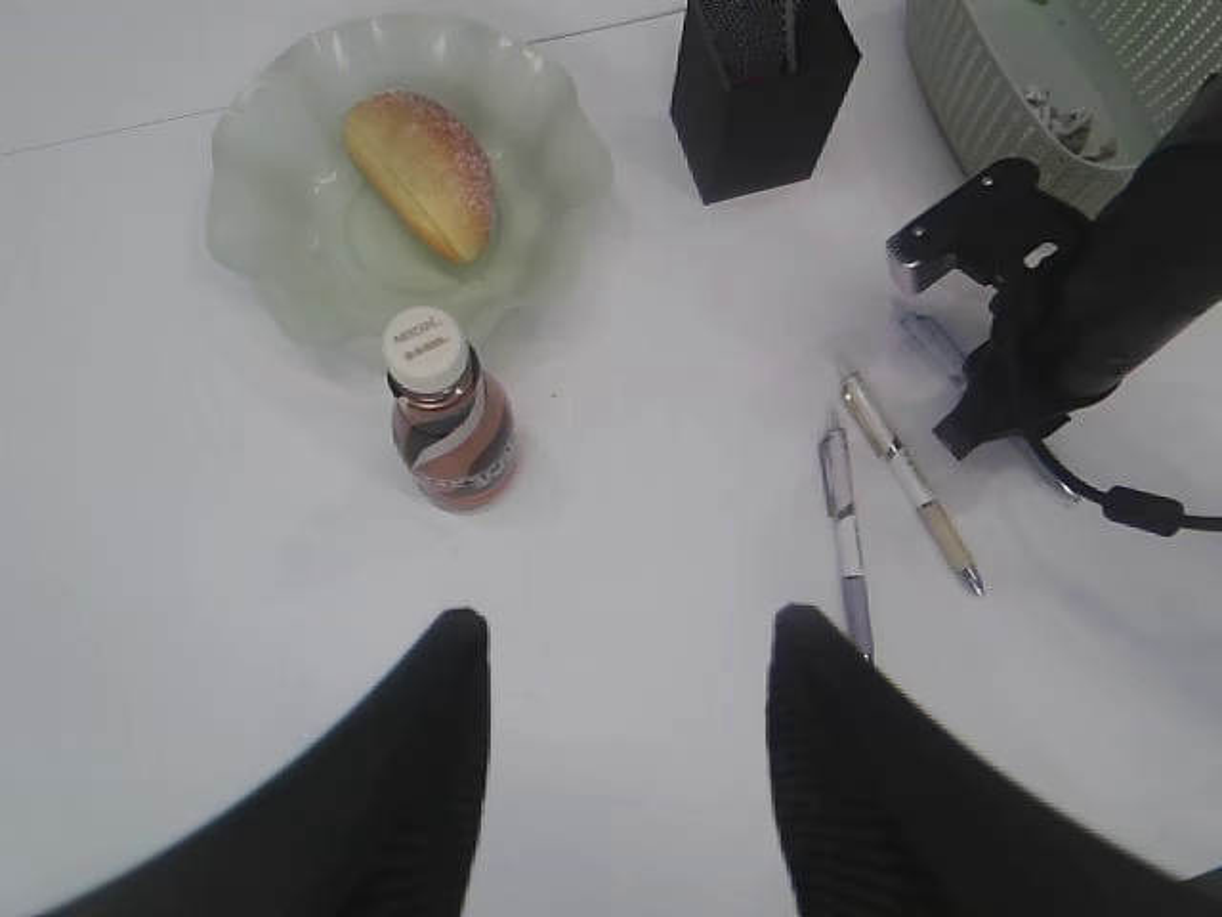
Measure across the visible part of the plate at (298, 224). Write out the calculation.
Real span: about 21.8 cm
Opposite edges: (213, 189), (611, 161)
Apparent span = sqrt((611 - 213)^2 + (189 - 161)^2) = 399 px
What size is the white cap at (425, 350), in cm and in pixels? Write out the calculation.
Real span: about 3.3 cm
Opposite edges: (425, 308), (425, 392)
Apparent span = 392 - 308 = 84 px
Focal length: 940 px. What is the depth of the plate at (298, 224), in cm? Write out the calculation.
Depth = focal length * real span / apparent span = 940 * 21.8 / 399 = 51.4 cm
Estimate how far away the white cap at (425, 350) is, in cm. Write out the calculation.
Depth = focal length * real span / apparent span = 940 * 3.3 / 84 = 36.9 cm
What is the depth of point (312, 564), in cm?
49.9
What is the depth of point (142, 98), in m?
0.588
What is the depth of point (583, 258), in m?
0.566
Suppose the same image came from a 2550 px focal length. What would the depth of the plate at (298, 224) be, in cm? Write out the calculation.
Depth = focal length * real span / apparent span = 2550 * 21.8 / 399 = 139.3 cm
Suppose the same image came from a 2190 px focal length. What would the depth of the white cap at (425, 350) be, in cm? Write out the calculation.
Depth = focal length * real span / apparent span = 2190 * 3.3 / 84 = 86.0 cm
